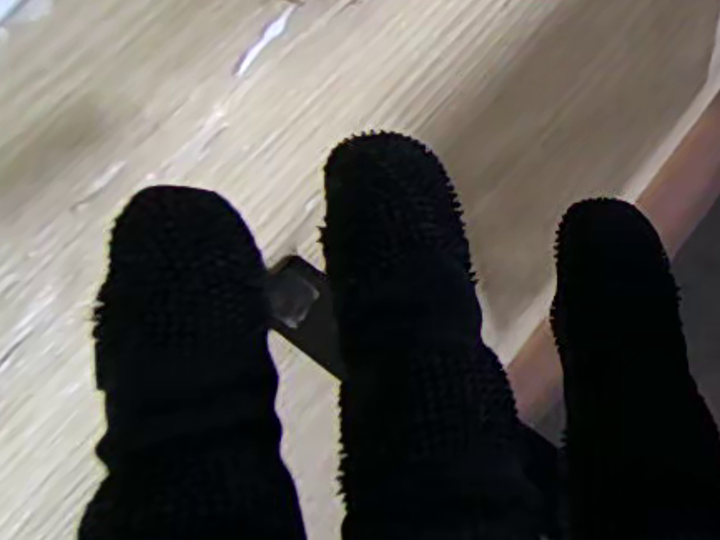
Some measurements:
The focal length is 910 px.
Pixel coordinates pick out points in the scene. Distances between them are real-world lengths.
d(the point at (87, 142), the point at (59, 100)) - 1.0 cm.
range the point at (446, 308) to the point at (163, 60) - 6.7 cm.
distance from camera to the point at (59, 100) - 13.5 cm.
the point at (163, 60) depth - 14.5 cm.
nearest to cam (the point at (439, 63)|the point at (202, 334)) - The point at (202, 334).
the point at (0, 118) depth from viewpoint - 13.1 cm.
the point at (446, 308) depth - 10.1 cm.
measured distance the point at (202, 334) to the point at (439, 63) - 12.3 cm.
